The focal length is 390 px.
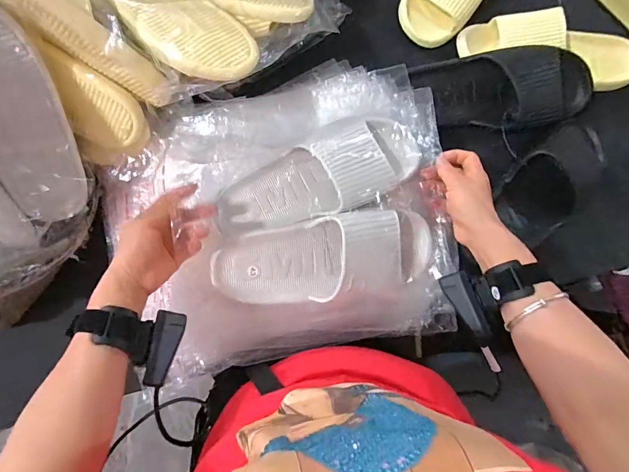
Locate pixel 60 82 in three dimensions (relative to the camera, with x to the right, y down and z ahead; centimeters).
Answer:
(-29.7, -17.9, 40.7)

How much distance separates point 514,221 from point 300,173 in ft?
1.011

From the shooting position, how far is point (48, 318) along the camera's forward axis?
1.717 feet

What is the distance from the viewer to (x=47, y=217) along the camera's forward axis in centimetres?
42.0

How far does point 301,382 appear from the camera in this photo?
40.5 cm

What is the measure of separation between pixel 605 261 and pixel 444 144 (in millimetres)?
528

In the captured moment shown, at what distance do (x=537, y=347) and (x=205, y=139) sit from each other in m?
0.433

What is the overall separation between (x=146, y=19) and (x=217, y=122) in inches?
6.16

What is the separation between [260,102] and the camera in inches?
20.29

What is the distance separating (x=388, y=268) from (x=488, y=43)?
407 millimetres

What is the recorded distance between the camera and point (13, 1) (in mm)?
333

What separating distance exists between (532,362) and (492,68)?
1.236ft

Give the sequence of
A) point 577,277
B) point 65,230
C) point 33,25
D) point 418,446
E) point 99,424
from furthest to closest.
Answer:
point 577,277 → point 65,230 → point 33,25 → point 99,424 → point 418,446

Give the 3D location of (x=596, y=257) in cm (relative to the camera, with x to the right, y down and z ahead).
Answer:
(59.1, 4.0, 89.8)

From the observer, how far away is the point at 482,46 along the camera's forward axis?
0.606 m

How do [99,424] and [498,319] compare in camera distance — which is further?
[498,319]

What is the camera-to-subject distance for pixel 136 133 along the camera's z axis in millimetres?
467

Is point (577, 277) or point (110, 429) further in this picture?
point (577, 277)

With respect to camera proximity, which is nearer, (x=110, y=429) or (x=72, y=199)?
(x=110, y=429)

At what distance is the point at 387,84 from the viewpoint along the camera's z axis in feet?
1.706

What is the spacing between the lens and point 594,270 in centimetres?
90.5

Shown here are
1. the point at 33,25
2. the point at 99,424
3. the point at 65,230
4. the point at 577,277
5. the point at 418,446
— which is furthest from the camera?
the point at 577,277

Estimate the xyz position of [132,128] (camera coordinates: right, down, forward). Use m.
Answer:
(-0.231, -0.137, 0.457)
